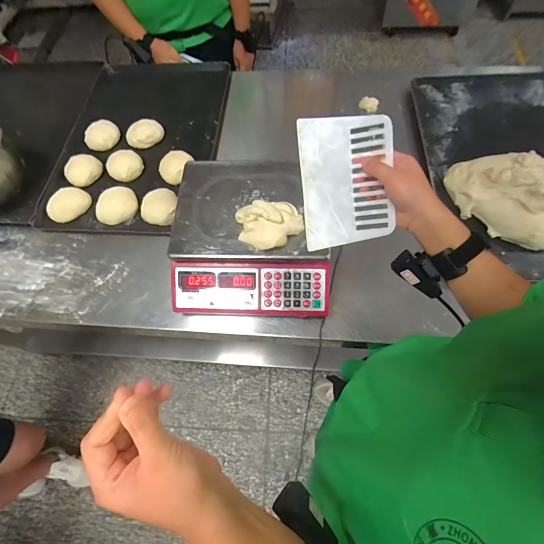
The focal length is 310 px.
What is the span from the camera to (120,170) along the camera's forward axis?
0.748m

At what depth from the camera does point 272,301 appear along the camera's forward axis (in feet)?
1.904

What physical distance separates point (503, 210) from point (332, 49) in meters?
2.010

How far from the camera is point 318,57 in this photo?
2.092m

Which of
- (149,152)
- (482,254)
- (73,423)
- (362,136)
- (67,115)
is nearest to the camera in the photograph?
(482,254)

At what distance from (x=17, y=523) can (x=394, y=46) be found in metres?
3.259

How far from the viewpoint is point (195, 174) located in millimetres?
631

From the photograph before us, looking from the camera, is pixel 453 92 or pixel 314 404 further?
pixel 314 404

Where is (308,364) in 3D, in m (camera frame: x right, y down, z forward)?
(0.132, 0.343, 1.148)

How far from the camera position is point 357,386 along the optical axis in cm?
43.4

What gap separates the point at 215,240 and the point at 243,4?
2.995 feet

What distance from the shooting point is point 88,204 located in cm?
73.7

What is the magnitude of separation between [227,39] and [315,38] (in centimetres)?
154.8

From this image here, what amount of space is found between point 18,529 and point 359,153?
170.5 centimetres

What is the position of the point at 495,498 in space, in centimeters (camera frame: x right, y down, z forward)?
(13.2, 13.4, 18.4)

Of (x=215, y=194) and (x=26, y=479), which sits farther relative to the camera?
(x=26, y=479)

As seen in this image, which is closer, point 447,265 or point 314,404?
point 447,265

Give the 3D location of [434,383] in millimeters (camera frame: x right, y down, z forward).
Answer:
(160, 110, 308)

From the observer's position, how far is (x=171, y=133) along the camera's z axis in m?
0.839

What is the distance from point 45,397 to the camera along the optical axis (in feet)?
4.381

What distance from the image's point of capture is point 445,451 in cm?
22.8

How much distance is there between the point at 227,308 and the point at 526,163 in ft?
2.261

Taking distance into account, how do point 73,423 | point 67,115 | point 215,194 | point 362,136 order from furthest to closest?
point 73,423 → point 67,115 → point 215,194 → point 362,136
